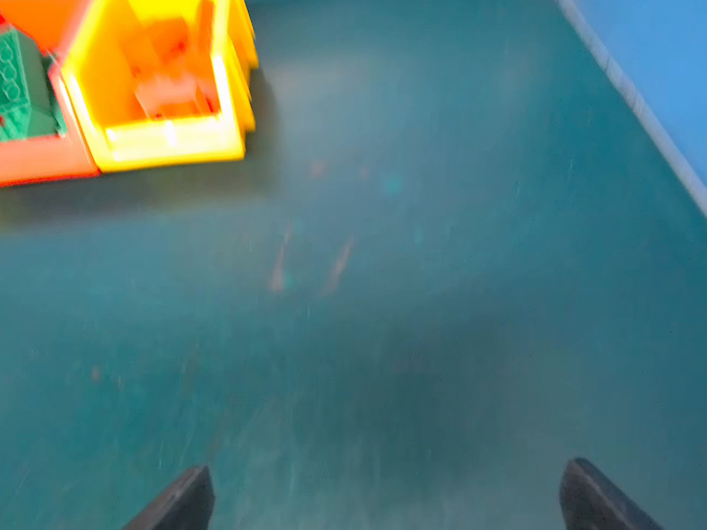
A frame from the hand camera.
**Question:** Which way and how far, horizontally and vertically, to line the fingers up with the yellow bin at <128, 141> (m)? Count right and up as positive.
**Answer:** -0.193, +0.045

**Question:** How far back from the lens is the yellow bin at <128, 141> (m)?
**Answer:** 0.297

